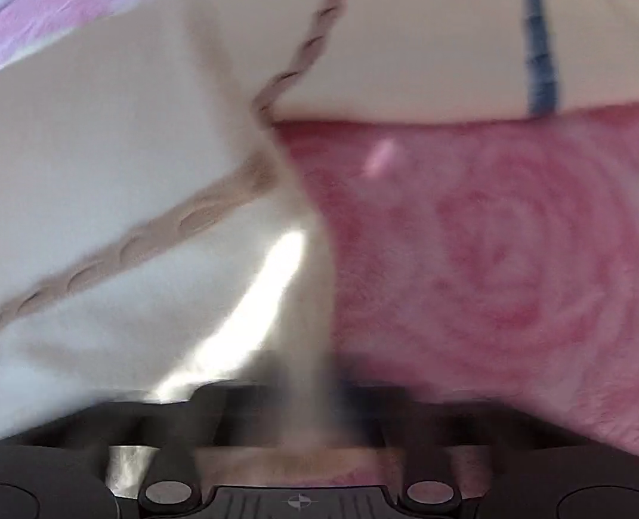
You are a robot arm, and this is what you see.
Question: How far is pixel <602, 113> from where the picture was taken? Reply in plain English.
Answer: The camera is 18.1 cm from pixel <602, 113>.

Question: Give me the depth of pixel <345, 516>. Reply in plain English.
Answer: Roughly 5.3 cm from the viewpoint.

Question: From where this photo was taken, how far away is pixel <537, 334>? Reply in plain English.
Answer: Close to 15.0 cm.

